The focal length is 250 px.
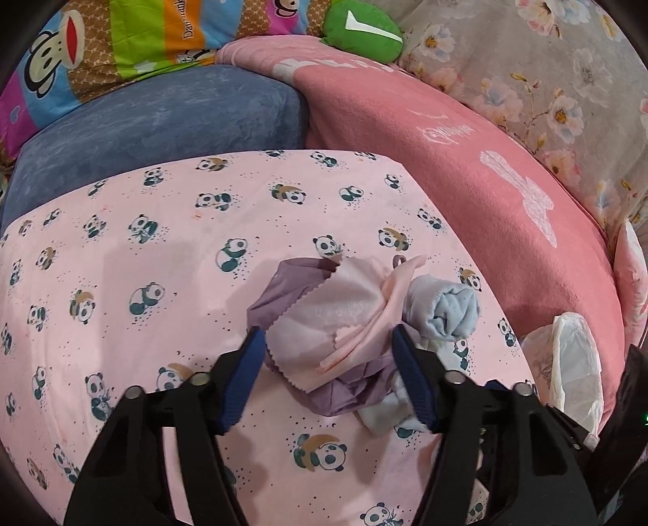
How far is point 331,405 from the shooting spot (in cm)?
12.6

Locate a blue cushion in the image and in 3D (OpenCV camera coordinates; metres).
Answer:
(161, 121), at (-0.282, -0.242, 0.295)

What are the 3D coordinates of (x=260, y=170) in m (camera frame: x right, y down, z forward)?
(-0.075, -0.102, 0.248)

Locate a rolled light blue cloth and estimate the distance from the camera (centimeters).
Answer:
(450, 311), 13.8 centimeters

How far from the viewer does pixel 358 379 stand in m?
0.129

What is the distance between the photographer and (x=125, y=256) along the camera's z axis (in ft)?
0.510

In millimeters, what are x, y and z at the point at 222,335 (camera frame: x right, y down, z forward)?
(-71, 47, 150)

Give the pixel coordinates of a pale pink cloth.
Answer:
(344, 319)

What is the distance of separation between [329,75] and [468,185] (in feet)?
1.194

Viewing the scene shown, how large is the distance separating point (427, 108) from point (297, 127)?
304 mm

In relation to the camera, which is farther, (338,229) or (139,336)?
(338,229)

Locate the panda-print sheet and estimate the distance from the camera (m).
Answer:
(161, 251), 0.167 m

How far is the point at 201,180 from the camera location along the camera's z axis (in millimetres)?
219

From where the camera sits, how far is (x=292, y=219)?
8.67 inches

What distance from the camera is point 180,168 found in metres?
0.223

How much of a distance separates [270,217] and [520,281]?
1.263 ft

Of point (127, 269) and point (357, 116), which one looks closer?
point (127, 269)

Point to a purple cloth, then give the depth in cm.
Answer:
(352, 384), 13.2 cm

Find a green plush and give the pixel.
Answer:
(364, 28)

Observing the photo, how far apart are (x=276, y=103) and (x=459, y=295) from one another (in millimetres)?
500

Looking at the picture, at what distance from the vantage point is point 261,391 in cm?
13.8

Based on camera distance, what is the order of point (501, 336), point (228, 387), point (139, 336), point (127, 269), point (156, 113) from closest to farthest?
point (228, 387)
point (139, 336)
point (127, 269)
point (501, 336)
point (156, 113)

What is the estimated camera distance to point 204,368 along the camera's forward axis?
13.5cm
